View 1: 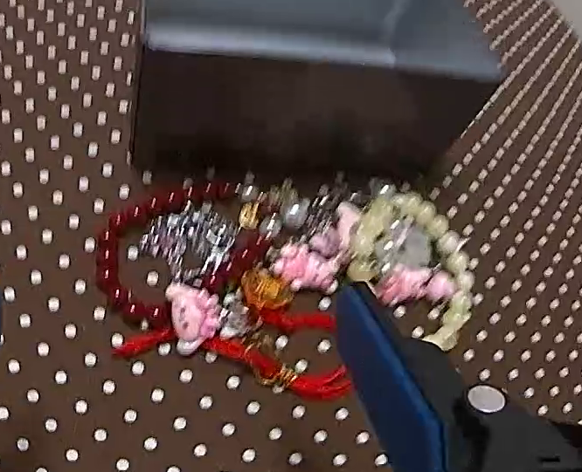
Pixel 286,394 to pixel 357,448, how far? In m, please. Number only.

0.034

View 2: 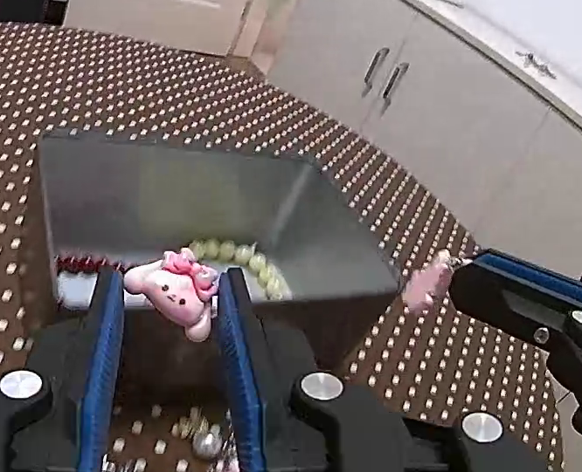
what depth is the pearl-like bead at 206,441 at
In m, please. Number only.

0.202

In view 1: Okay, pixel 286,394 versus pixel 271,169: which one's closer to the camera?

pixel 286,394

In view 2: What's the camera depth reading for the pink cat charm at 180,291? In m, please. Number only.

0.122

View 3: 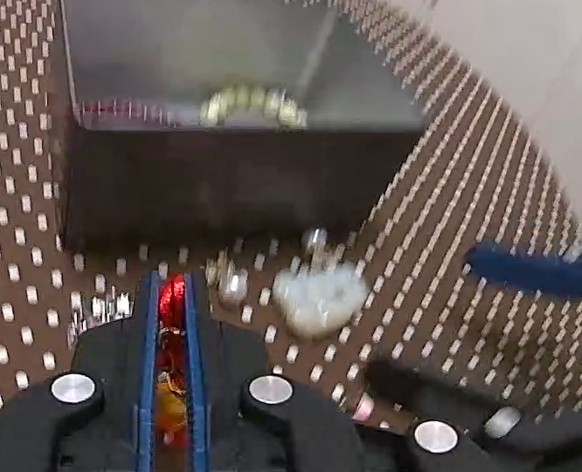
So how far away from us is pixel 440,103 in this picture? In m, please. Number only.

0.383

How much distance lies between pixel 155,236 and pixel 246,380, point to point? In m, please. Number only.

0.132

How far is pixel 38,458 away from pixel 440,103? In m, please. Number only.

0.375

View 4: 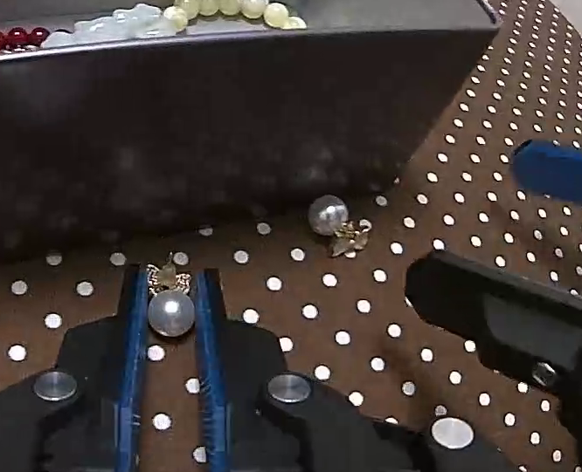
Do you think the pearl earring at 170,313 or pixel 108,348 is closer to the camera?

pixel 108,348

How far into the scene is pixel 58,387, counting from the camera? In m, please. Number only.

0.077

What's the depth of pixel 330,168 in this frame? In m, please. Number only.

0.145

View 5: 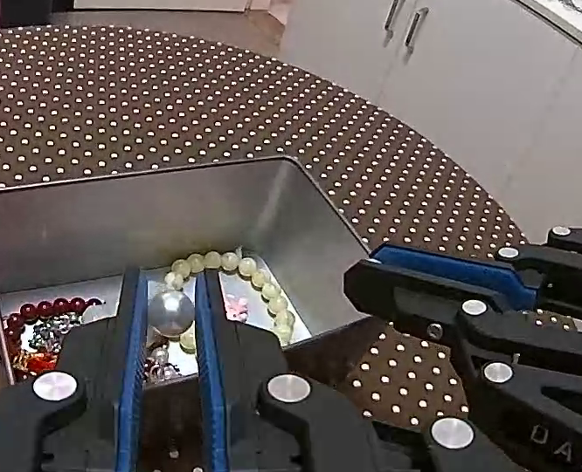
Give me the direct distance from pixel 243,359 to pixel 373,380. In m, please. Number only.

0.181

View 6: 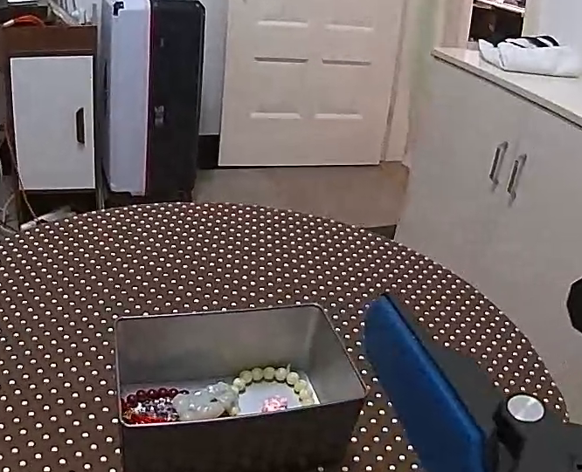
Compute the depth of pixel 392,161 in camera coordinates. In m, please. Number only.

2.751

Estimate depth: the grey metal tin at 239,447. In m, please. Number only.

0.296

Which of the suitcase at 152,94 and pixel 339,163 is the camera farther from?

pixel 339,163

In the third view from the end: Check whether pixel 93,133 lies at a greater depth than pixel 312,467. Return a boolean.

true

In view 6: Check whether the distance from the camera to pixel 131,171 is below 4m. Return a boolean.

true

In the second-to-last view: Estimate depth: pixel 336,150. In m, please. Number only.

0.401

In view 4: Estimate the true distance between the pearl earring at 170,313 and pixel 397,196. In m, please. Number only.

0.087

